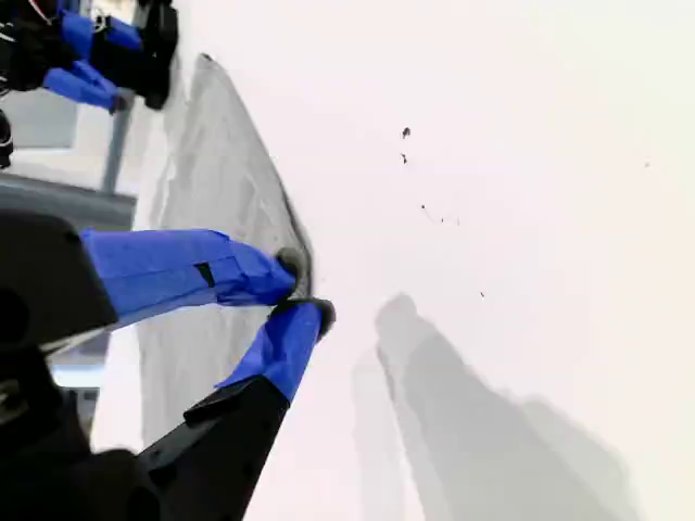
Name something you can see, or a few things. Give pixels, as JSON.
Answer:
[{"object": "towel", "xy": [207, 163]}]

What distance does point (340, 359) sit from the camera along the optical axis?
0.172 m

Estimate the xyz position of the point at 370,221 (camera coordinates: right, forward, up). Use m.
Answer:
(0.006, 0.164, 0.013)

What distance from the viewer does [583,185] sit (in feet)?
0.346

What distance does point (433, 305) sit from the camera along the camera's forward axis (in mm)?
136

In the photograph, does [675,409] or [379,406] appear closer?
[675,409]

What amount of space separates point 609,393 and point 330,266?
4.23 inches

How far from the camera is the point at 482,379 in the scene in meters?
0.120

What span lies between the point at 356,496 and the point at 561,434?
0.249ft

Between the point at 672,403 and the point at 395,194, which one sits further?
the point at 395,194

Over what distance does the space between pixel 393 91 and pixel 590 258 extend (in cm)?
9.2

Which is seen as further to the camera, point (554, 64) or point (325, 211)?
point (325, 211)

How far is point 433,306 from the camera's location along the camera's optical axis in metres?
0.136

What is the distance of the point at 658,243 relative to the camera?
92 millimetres

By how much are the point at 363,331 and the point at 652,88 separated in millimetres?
103

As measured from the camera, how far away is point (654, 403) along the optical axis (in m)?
0.089

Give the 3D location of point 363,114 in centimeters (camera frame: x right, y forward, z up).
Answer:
(0.4, 18.0, 5.3)

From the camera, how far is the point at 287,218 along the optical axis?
0.225 metres
